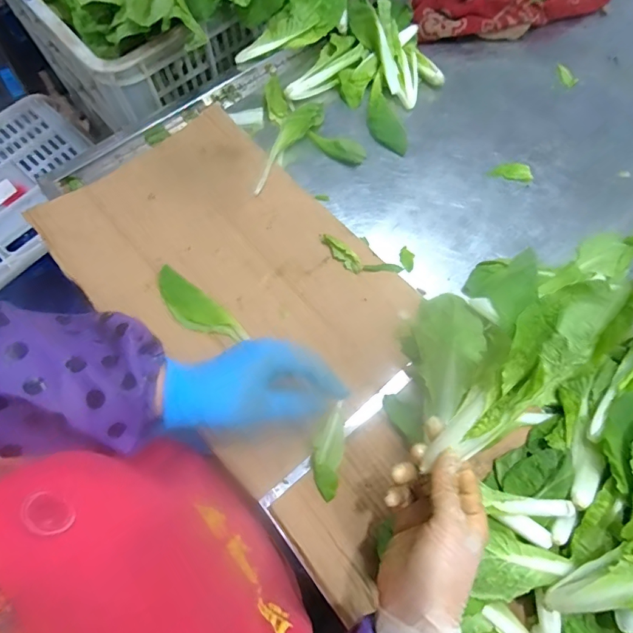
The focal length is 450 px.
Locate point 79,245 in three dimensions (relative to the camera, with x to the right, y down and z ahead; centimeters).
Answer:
(-26.8, -8.1, 50.4)

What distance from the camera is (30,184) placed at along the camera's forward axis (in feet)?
2.660

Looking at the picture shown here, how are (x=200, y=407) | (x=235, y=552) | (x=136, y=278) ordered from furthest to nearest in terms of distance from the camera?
(x=136, y=278) > (x=200, y=407) > (x=235, y=552)

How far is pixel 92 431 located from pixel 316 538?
0.229 meters

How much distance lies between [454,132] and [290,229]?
267mm

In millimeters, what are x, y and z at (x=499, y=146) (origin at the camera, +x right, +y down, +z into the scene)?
(242, -225, 589)

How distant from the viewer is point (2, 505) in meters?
0.170

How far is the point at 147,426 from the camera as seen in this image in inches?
12.68

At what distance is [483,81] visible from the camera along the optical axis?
2.048 ft

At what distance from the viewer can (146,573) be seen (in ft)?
0.633

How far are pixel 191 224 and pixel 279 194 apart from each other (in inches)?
4.54

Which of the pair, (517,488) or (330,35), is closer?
(517,488)

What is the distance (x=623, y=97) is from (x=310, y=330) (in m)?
0.540

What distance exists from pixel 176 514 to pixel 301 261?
0.341 m

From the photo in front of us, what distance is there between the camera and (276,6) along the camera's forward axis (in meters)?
0.581

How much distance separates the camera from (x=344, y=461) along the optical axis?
0.445 m

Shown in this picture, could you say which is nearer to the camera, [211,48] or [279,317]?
[279,317]

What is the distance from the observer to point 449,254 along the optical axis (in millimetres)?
539

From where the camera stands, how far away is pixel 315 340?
50.3 centimetres

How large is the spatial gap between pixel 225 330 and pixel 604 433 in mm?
384

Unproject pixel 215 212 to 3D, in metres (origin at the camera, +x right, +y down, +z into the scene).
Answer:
(-0.124, -0.129, 0.551)

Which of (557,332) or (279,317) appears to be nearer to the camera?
(557,332)

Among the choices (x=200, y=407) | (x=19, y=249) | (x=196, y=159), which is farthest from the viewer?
(x=19, y=249)
